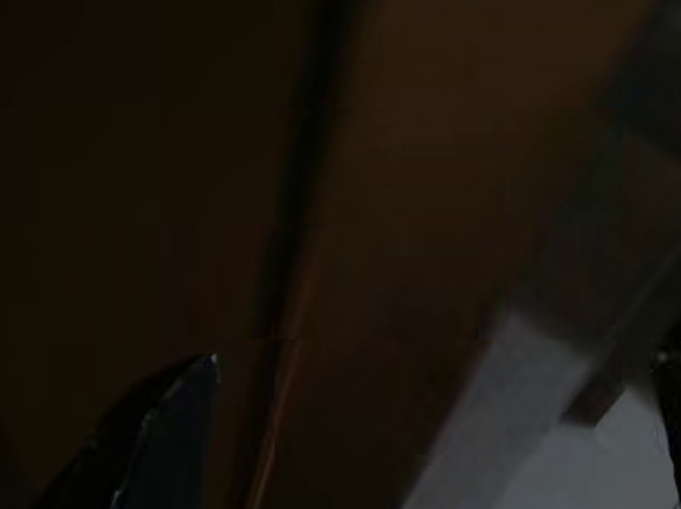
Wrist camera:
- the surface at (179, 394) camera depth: 9.6 cm
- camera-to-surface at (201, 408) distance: 10.6 cm
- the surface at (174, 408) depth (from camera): 9.4 cm
